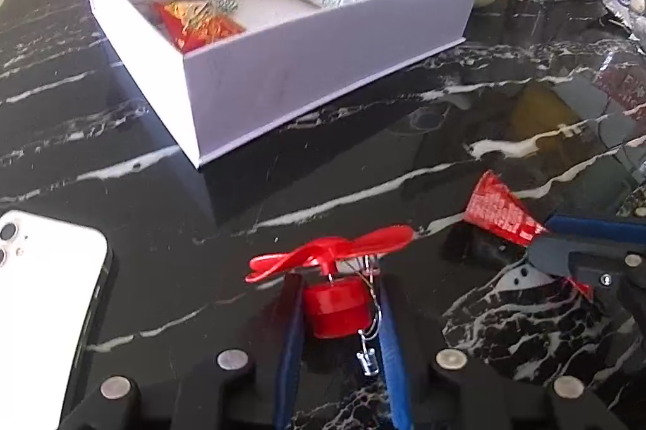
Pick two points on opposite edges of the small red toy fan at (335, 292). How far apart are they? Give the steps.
Actual span ≈ 3.0 cm
Edge pixels: (326, 236), (343, 336)
Span in the image = √((343 − 326)² + (336 − 236)²) = 101 px
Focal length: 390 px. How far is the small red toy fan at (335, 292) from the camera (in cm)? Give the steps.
Depth = focal length × actual span / span in the image = 390 × 3.0 / 101 = 11.6 cm
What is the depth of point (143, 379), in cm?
11.4
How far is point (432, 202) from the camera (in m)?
0.181
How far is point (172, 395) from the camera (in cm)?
6.8
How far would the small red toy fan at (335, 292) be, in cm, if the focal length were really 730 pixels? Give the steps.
Depth = focal length × actual span / span in the image = 730 × 3.0 / 101 = 21.7 cm
